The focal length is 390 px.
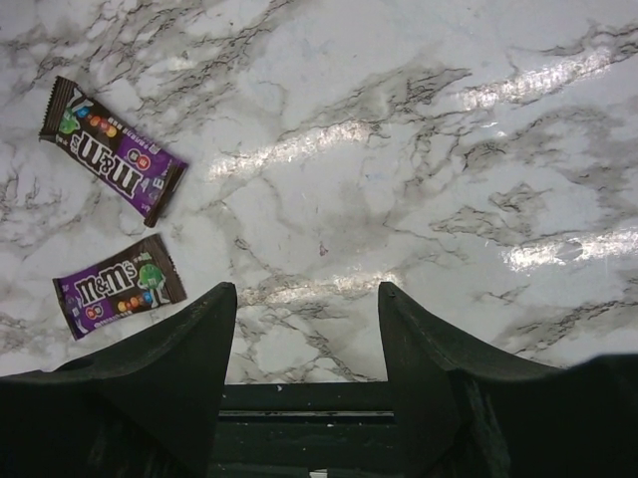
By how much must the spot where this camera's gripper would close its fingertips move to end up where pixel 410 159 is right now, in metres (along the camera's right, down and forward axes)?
(0.066, -0.074, 0.114)

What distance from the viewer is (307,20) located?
0.265 m

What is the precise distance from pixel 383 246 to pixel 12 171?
1.204 feet

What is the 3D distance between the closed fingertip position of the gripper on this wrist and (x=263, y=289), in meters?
0.175

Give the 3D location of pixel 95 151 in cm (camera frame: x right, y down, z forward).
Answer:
(-18.6, -7.3, 31.8)

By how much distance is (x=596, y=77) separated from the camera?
222 mm

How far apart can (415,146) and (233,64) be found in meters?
0.147

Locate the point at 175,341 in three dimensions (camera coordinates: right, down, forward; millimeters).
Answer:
(-34, 23, 90)

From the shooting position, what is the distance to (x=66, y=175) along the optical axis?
35.8 cm

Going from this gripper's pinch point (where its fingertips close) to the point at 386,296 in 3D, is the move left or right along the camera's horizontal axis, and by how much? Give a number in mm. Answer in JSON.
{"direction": "right", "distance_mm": 27}

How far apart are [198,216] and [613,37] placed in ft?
0.984

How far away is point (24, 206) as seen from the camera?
0.382 meters

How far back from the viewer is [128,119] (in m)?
0.325

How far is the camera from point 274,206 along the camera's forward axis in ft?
0.985

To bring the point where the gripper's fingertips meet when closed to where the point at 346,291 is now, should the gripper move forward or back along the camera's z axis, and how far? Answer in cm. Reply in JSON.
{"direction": "forward", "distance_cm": 14.7}

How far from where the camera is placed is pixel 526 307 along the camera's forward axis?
259mm

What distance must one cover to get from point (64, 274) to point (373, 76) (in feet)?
1.135

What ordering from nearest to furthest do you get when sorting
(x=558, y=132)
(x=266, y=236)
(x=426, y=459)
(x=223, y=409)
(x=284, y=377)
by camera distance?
(x=426, y=459) < (x=558, y=132) < (x=266, y=236) < (x=284, y=377) < (x=223, y=409)

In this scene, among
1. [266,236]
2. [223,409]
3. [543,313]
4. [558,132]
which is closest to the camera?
[558,132]

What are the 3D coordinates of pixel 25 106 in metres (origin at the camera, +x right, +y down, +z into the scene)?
(-0.273, -0.125, 0.357)

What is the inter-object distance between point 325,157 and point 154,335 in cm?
20.8

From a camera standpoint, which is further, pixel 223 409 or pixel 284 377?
pixel 223 409

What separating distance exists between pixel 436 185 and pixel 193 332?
20.4cm

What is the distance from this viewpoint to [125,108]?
324mm

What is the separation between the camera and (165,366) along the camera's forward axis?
8.2 centimetres

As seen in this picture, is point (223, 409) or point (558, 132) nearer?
point (558, 132)

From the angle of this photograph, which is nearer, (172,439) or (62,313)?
(172,439)
